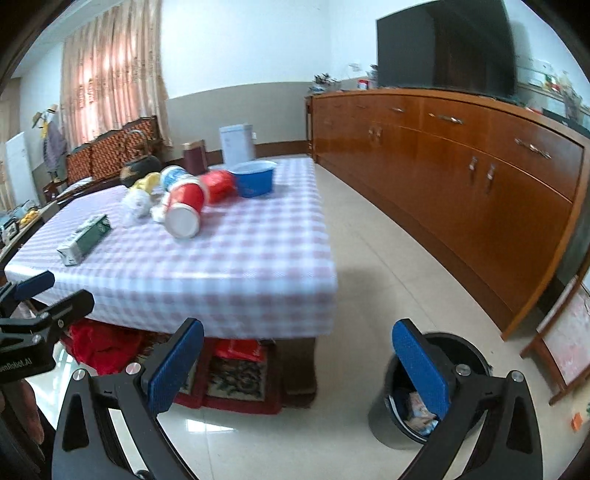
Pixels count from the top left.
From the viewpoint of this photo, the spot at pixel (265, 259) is 25 cm away.
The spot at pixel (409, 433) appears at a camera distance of 23 cm.
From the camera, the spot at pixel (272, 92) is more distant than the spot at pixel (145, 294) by 192 cm.
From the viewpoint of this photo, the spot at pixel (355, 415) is 46 cm away.
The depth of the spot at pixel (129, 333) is 50 cm.
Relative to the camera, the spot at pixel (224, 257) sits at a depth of 25 cm.
